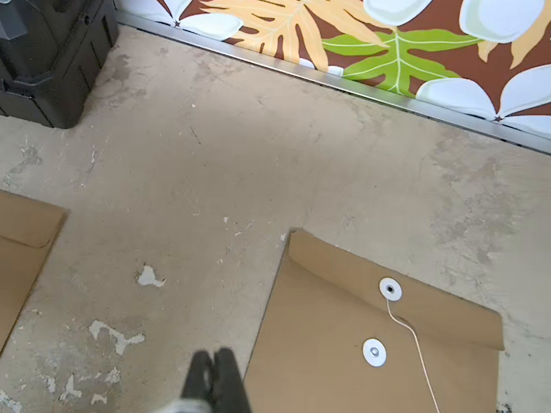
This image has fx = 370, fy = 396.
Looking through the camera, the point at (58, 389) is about 37.3cm away.
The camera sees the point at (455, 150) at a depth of 55.0cm.
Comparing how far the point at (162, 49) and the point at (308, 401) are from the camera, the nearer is the point at (308, 401).
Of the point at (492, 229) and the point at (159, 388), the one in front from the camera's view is the point at (159, 388).
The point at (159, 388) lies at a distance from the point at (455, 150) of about 46.2cm.
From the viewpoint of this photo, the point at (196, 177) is 47.4cm away.
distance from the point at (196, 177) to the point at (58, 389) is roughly 26.2cm
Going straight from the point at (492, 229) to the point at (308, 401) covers 29.7cm.
